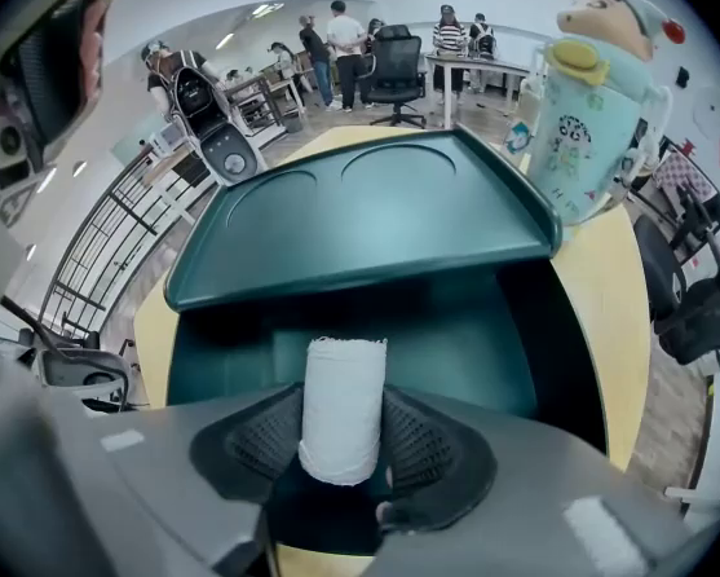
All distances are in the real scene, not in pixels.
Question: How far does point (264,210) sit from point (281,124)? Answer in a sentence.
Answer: They're about 3.6 m apart.

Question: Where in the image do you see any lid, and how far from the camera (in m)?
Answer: (367,214), 0.1 m

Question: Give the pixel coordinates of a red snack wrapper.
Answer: I can't tell, because I don't see any red snack wrapper.

